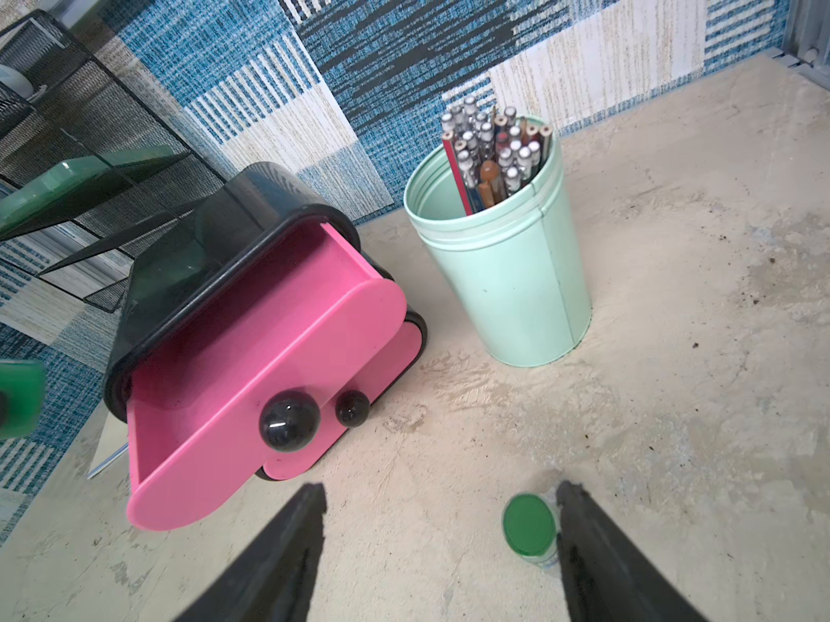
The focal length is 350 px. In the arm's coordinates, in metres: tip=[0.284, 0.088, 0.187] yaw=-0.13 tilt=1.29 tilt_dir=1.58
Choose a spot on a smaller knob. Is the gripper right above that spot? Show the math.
Smaller knob: at (354, 403)
Going straight down, the gripper lands at: (567, 606)
Error right in the picture ~ -0.145 m
Error up in the picture ~ 0.134 m
Picture right, in the arm's axes = (cos(yaw), sin(yaw)) = (cos(-0.13), sin(-0.13)) = (0.992, -0.130)
Picture up, in the arm's axes = (-sin(yaw), cos(yaw)) = (0.130, 0.992)
Move = error right * picture right + error up * picture up = -0.145 * (0.992, -0.130) + 0.134 * (0.130, 0.992) = (-0.126, 0.152) m
Target = tip + move = (0.284, 0.088) + (-0.126, 0.152) = (0.158, 0.240) m
Length of the move = sqrt((-0.126)**2 + 0.152**2) = 0.197 m
Lined up (within 0.02 m)? 0.197 >= 0.02, so no
